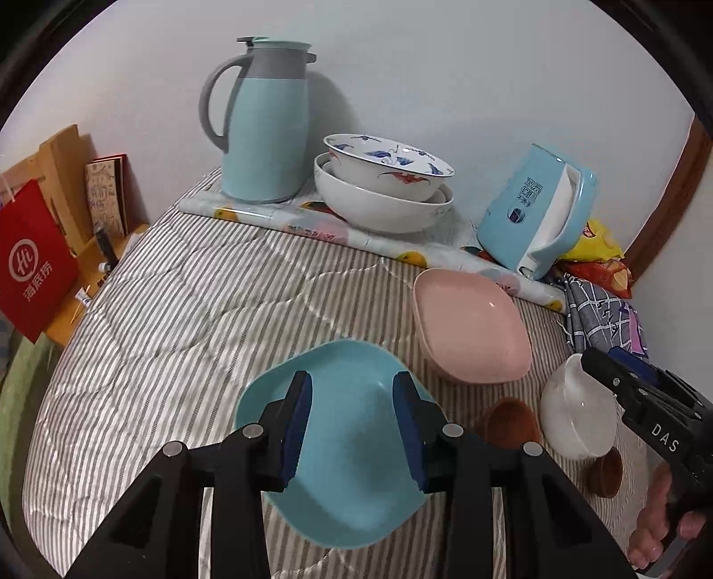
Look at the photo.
the point at 333,203 camera range: 31 cm
the point at 441,128 camera range: 36 cm
the point at 157,307 camera range: 23 cm
